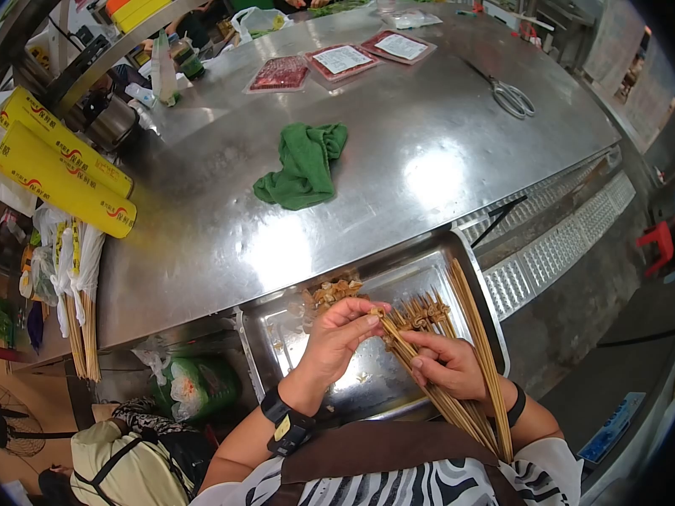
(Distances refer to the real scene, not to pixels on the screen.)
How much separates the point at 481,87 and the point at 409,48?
0.654 ft

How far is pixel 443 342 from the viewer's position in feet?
0.878

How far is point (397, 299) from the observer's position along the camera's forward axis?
41.5 cm

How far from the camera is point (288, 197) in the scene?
36.9 cm

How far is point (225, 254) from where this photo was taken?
37.1 centimetres

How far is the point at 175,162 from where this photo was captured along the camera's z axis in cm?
46.3

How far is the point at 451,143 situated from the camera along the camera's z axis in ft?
1.226

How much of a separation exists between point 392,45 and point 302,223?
0.510 m

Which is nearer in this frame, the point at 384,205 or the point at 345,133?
the point at 384,205

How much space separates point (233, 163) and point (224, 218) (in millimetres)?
112

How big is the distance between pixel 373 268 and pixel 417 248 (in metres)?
0.082

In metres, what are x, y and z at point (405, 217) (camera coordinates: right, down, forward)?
(0.095, -0.049, 0.351)

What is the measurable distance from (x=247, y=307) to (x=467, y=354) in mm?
333

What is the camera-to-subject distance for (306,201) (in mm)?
372

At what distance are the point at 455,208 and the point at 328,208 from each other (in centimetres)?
18.7

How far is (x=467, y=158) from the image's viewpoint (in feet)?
1.195

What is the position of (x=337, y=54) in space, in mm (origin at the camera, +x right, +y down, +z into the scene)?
(9, -464, 479)

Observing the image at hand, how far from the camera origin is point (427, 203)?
350mm

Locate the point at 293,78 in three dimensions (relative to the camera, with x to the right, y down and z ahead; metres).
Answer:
(-0.091, -0.388, 0.476)

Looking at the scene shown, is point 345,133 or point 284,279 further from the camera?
point 345,133
